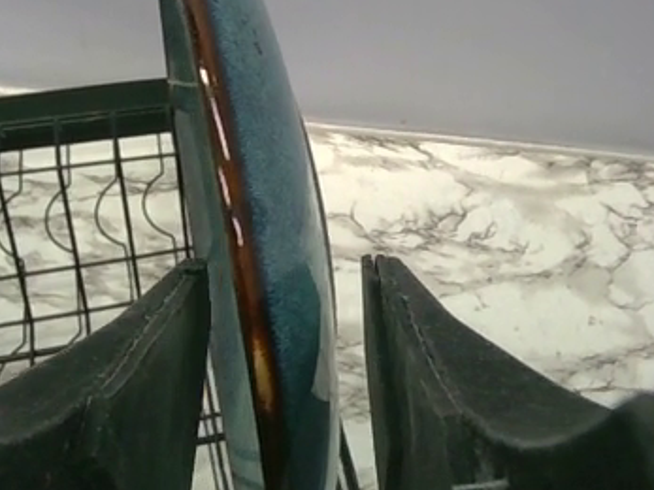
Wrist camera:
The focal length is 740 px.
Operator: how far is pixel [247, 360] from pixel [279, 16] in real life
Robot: 497 millimeters.
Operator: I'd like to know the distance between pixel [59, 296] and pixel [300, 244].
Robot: 454 millimeters.
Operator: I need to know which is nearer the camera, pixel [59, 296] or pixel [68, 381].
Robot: Pixel [68, 381].
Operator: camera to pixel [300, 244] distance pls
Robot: 118 millimeters.
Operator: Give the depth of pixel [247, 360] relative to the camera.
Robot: 112 millimeters.
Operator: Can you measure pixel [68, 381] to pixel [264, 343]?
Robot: 31 millimeters.
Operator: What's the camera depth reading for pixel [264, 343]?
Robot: 110 millimeters.
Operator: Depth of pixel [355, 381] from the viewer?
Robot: 522 millimeters.
